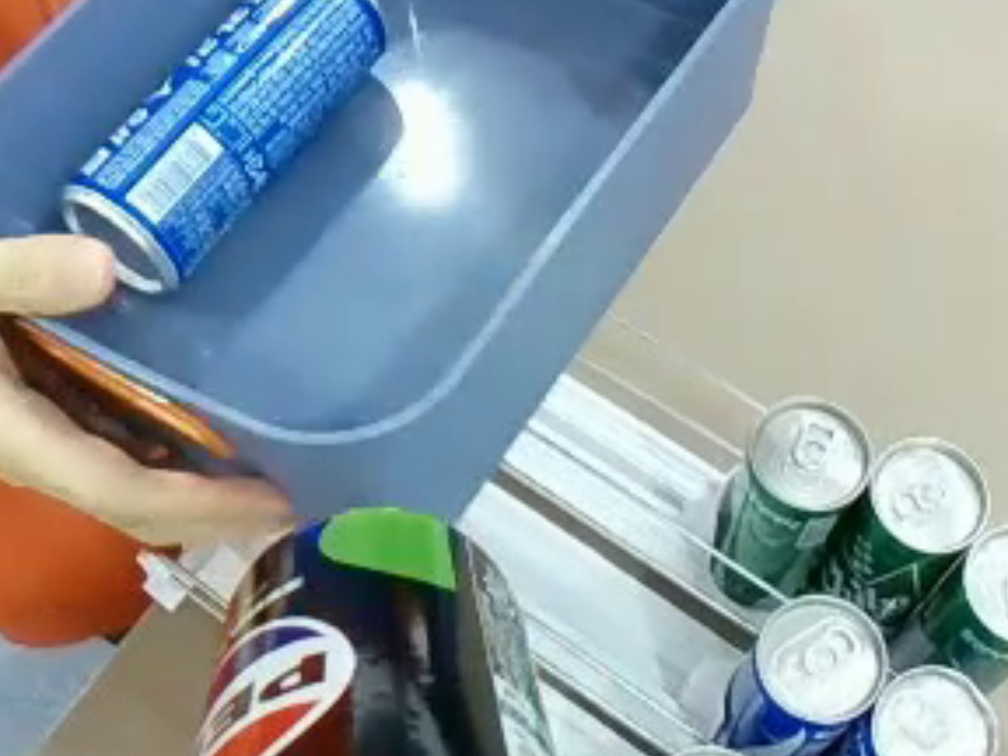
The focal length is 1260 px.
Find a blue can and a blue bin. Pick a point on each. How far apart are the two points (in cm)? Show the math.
Blue can: at (225, 120), depth: about 42.5 cm
Blue bin: at (397, 302), depth: about 45.1 cm
Offset across the image: about 8.6 cm
Depth offset = 45.1 - 42.5 = 2.6 cm
Total distance = sqrt(offset across the image^2 + depth offset^2) = sqrt(8.6^2 + 2.6^2) = 9.0 cm
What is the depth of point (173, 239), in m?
0.418
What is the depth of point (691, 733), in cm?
59.3
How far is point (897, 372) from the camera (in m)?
0.667
